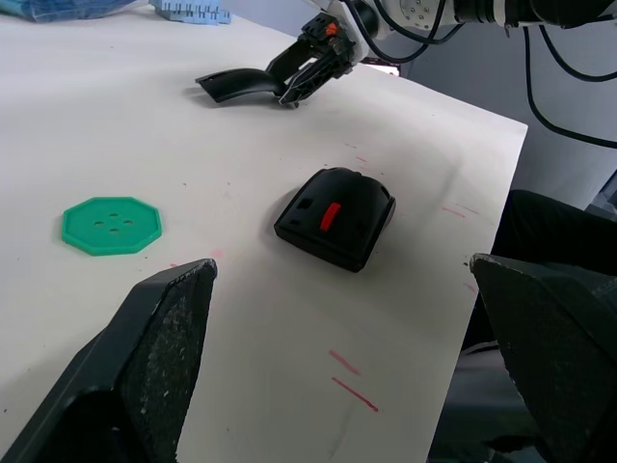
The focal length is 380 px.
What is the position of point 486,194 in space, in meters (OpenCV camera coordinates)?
(0.175, -0.034, 0.369)

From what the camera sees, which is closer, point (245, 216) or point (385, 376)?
point (385, 376)

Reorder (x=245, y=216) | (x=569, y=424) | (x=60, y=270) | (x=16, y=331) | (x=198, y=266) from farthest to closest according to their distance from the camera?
1. (x=245, y=216)
2. (x=60, y=270)
3. (x=16, y=331)
4. (x=198, y=266)
5. (x=569, y=424)

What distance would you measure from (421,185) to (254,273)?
8.20 inches

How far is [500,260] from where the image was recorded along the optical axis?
94 mm

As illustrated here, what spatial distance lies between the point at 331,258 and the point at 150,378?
0.523 feet

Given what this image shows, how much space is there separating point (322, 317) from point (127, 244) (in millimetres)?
101

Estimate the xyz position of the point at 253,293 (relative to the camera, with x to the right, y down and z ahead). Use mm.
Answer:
(-26, 31, 186)

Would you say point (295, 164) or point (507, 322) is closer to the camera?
point (507, 322)

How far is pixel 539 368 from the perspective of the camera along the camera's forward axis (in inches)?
2.95

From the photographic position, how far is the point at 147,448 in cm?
6.0

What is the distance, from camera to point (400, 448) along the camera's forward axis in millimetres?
142

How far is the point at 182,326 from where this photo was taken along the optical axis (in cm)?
7.8

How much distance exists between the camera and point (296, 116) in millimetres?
402

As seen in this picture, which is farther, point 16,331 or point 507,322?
point 16,331

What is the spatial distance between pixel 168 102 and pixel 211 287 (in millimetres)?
301

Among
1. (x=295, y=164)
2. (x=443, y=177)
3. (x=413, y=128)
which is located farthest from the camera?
(x=413, y=128)

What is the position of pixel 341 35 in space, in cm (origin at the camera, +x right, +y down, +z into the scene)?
(3.7, -20.2, 39.3)

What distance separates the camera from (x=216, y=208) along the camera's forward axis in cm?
23.6

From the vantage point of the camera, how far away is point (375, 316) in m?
0.194

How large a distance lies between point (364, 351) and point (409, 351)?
23 mm

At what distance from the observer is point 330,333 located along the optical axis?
178 mm
